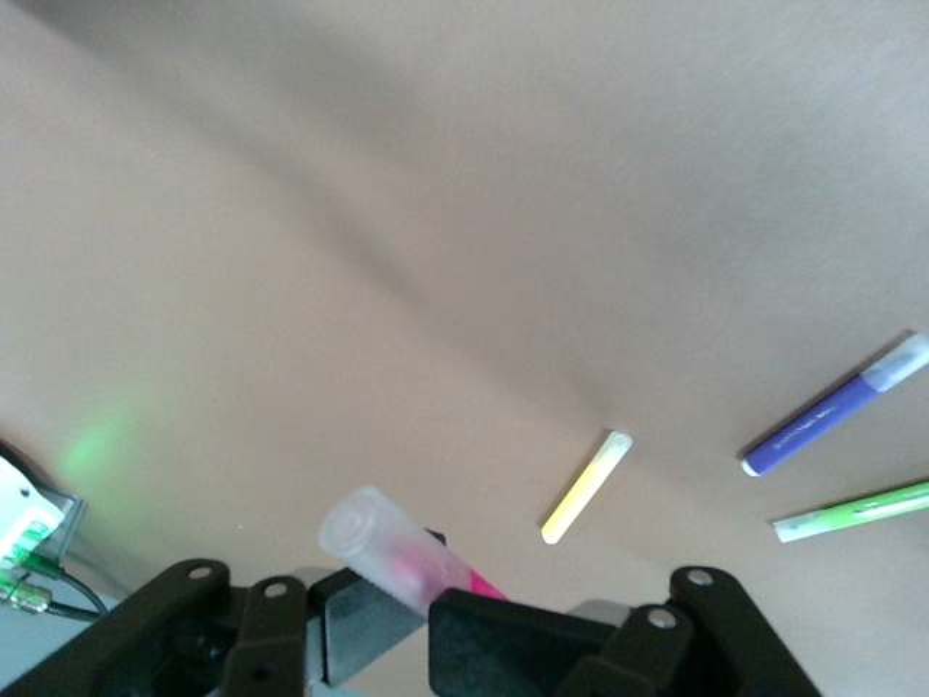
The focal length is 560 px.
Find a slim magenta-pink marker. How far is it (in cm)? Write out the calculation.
Position in the image: (389, 549)
Opposite edges: (389, 594), (434, 532)
Apparent size = √((434 - 389)² + (594 - 532)²) = 77 px
Actual size ≈ 1.6 cm
Depth = focal length · actual size / apparent size = 560 · 1.6 / 77 = 11.6 cm
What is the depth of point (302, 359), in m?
0.368
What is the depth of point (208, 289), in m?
0.338
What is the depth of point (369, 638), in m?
0.093
